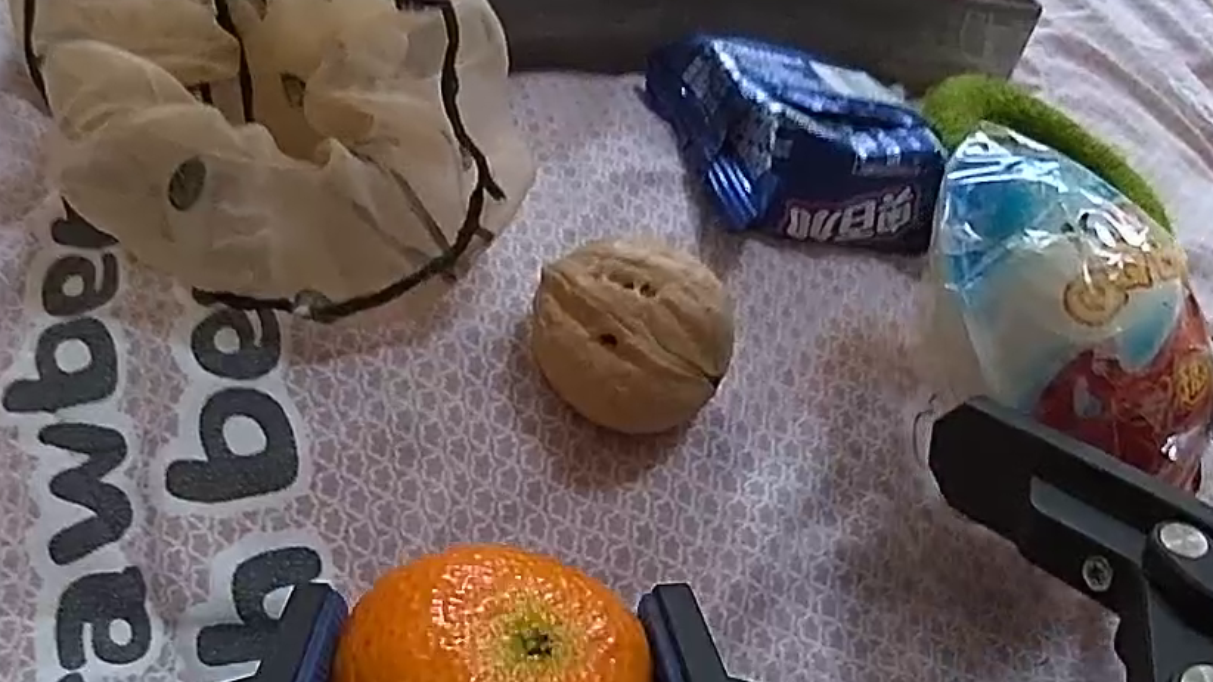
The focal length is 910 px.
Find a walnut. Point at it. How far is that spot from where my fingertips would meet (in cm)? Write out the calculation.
Where the fingertips would meet: at (499, 611), depth ≈ 13.1 cm
Walnut: at (633, 329), depth ≈ 14.4 cm
Ahead = object depth − fingertip depth = 14.4 − 13.1 = 1.3 cm
Right of the fingertips ≈ 2.1 cm
Down from the fingertips ≈ -4.2 cm
Total distance = √(ahead² + right² + down²) = √(1.3² + 2.1² + (-4.2)²) = 4.9 cm
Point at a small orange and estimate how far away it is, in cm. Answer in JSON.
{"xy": [495, 676], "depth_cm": 9.7}
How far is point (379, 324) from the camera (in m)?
0.163
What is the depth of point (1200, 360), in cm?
11.4
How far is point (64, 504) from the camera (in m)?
0.139
